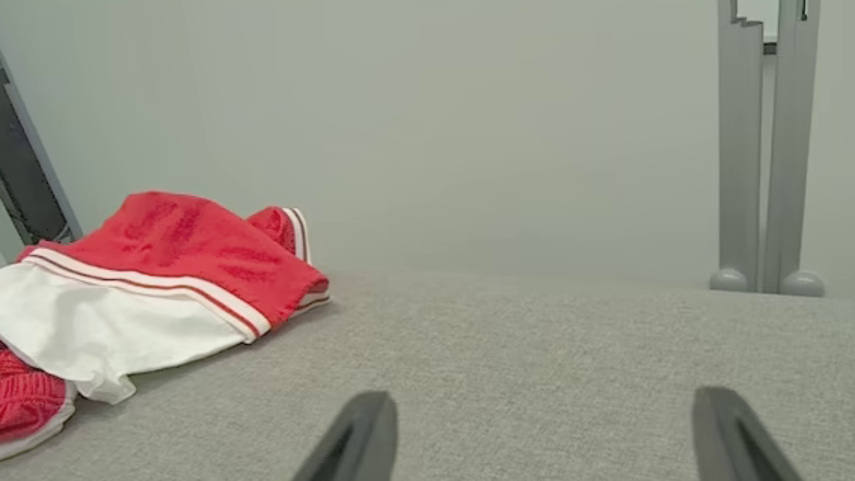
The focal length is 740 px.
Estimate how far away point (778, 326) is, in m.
0.39
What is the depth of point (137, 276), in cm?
45.4
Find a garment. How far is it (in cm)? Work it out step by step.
Pixel: (186, 281)
Endpoints: (21, 358), (297, 212)
Size in the image = sqrt((297 - 21)^2 + (358 - 212)^2) = 312 px
True size: about 19.2 cm
Distance from the camera = focal length * true size / size in the image = 740 * 19.2 / 312 = 45.5 cm
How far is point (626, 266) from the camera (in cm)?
77.7
